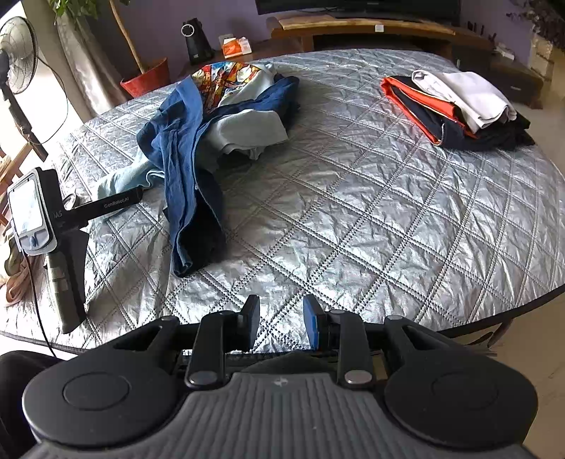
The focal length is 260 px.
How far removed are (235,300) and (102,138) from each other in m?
0.509

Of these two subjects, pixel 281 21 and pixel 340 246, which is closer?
pixel 340 246

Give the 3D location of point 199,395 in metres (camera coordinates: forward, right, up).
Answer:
(0.051, -0.019, -0.035)

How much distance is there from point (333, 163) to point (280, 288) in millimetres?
157

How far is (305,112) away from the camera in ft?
1.136

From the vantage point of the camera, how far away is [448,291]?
188mm

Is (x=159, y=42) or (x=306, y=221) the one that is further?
(x=159, y=42)

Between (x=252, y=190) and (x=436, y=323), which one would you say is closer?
(x=436, y=323)

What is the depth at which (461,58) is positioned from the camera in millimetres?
680

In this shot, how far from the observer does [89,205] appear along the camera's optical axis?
0.243m

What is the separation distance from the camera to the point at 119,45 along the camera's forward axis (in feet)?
2.323

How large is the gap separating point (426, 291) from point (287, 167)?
0.195m

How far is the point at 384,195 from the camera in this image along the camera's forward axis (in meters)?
0.249

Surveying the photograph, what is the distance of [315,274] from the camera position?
0.217 metres

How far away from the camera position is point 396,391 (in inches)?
1.96

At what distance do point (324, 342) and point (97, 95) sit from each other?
118.0cm

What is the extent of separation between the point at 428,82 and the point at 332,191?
240 mm

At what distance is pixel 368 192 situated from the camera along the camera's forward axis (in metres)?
0.253

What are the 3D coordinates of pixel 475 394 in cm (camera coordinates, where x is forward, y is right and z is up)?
(4.2, 4.6, -3.7)

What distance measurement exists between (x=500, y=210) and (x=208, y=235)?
31.1 cm

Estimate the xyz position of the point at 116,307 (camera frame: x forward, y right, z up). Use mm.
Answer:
(226, -173, -69)

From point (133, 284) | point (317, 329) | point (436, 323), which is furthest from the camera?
point (133, 284)

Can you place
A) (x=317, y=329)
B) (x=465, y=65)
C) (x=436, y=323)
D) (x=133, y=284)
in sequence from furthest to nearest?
1. (x=465, y=65)
2. (x=133, y=284)
3. (x=436, y=323)
4. (x=317, y=329)
